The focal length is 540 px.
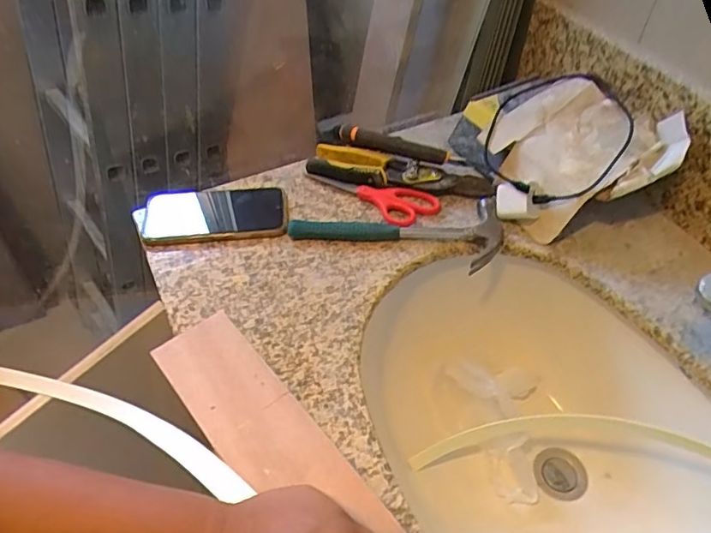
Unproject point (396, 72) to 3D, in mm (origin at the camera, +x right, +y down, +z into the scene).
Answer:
(65, -312, 870)

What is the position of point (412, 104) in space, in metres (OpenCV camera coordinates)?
(0.094, -0.268, 0.896)

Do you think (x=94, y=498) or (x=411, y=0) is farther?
(x=411, y=0)

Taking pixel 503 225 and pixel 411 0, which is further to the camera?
pixel 411 0

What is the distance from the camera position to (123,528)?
33.5 cm

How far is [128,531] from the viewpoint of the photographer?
33.5 centimetres

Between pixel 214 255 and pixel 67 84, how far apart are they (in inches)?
34.00

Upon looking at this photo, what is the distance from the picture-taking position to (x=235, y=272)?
619mm

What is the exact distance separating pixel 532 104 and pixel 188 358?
0.507 metres

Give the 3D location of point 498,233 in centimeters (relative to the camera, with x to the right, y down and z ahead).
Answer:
(16.5, -3.8, 62.6)

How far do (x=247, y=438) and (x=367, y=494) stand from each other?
114mm

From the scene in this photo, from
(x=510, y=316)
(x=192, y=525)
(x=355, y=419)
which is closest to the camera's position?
(x=192, y=525)

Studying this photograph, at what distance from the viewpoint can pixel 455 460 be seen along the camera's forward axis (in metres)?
0.644

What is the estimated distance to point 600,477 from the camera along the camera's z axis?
647 millimetres

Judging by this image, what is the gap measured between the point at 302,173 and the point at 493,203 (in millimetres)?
256

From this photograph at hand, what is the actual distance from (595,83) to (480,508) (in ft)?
1.694

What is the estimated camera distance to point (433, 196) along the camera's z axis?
689mm

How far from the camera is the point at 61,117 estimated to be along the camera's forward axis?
1.244m

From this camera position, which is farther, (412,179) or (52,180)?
(52,180)

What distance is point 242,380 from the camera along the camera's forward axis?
1.654 ft

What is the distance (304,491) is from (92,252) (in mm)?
1244

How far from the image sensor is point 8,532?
1.046 feet

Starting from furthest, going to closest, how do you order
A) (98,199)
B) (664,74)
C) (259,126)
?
(98,199)
(259,126)
(664,74)
